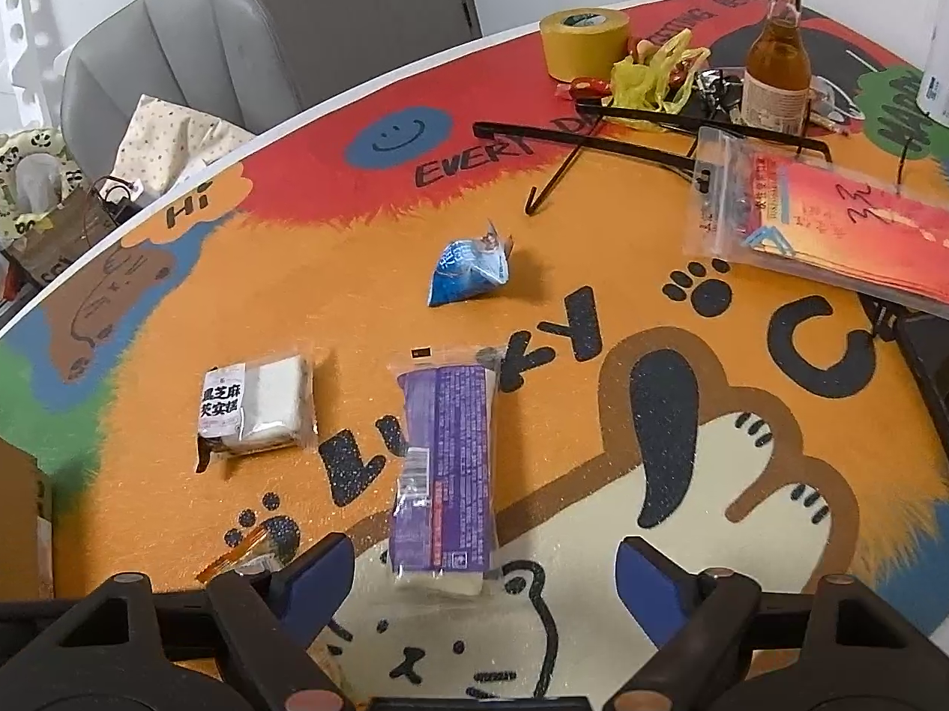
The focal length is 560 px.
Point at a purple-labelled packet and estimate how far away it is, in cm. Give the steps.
Position in the image: (446, 462)
Edges: (401, 470), (491, 470)
Span in the image = 491 - 401 = 90 px
Real span: about 4.0 cm
Distance = focal length * real span / span in the image = 560 * 4.0 / 90 = 24.9 cm
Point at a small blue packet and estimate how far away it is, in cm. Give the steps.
Position in the image: (468, 267)
Edges: (452, 241), (480, 296)
Span in the image = sqrt((480 - 452)^2 + (296 - 241)^2) = 62 px
Real span: about 3.6 cm
Distance = focal length * real span / span in the image = 560 * 3.6 / 62 = 32.5 cm
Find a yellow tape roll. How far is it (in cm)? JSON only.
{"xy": [585, 39], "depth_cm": 38.7}
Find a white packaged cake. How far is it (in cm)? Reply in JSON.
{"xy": [255, 402], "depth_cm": 29.8}
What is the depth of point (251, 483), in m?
0.303
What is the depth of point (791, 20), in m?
0.267
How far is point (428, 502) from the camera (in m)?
0.242
